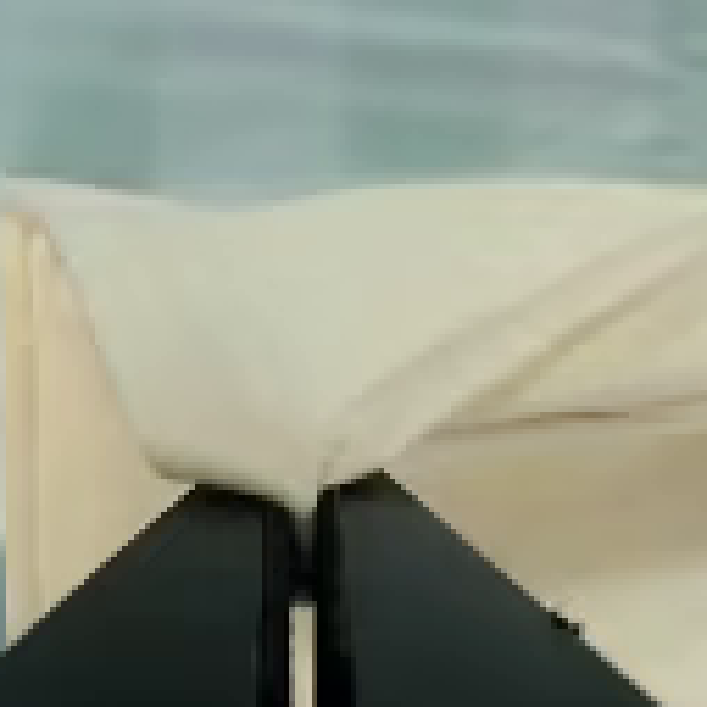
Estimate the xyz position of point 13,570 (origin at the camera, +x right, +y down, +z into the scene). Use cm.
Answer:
(-6.1, 3.9, 24.2)

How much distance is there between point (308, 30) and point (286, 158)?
0.084 ft

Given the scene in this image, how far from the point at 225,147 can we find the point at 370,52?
3.7cm

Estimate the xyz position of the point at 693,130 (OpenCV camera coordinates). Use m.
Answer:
(0.078, -0.051, 0.305)

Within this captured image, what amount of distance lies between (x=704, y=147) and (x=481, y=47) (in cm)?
6.4

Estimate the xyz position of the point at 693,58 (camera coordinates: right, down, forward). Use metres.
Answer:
(0.077, -0.067, 0.303)

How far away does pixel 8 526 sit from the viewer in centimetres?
24.1

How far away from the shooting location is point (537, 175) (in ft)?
0.94

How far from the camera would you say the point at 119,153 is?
245 mm

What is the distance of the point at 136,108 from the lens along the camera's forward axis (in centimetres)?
24.6

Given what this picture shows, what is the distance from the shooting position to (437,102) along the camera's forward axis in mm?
274

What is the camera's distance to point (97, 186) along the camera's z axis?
245 mm

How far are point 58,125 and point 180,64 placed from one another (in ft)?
0.09

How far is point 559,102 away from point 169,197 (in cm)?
9.1

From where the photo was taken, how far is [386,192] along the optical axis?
10.72 inches

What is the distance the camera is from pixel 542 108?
28.6cm

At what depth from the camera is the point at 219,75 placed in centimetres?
25.3
